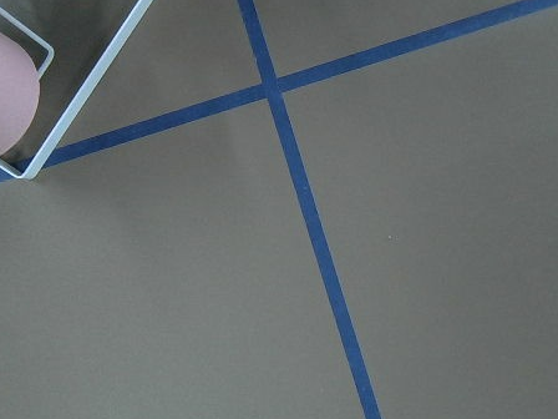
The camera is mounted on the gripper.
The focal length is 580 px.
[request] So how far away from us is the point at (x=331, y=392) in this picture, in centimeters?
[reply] 38.2 centimeters
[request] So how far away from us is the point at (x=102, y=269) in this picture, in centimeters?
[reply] 39.4 centimeters
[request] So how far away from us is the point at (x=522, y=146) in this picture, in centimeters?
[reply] 36.8 centimeters
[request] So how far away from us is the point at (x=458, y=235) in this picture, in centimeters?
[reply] 37.3 centimeters
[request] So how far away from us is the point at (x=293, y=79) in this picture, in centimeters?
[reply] 38.1 centimeters
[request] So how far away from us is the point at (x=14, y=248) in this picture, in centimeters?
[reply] 40.0 centimeters
